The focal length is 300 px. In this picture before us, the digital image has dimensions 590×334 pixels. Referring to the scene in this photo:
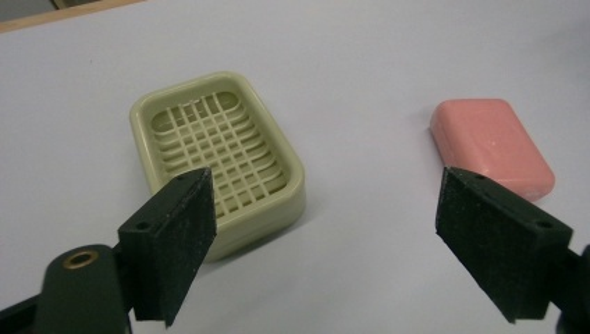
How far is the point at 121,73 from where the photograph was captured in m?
0.27

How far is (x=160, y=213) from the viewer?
0.07 m

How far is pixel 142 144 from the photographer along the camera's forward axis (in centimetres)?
18.9

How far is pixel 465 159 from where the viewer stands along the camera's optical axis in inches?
7.61

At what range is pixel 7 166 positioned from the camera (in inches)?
8.47

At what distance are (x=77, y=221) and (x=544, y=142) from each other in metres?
0.34

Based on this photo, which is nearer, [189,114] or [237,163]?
[237,163]

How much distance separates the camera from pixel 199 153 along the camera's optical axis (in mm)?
202

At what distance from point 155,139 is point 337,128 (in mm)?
133

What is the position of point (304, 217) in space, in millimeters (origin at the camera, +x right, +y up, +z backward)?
(6, -32, -195)

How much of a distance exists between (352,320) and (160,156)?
5.98 inches

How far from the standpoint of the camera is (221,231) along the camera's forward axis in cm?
15.9

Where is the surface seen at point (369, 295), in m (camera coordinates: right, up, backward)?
(0.041, -0.072, -0.168)

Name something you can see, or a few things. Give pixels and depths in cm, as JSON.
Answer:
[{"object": "dish", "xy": [217, 153], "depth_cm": 20.3}, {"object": "soap", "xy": [491, 144], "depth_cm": 19.5}]

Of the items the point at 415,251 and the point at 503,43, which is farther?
the point at 503,43

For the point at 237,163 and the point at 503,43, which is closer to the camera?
the point at 237,163

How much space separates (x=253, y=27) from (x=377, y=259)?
261 millimetres

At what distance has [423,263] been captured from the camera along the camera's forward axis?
17.8cm
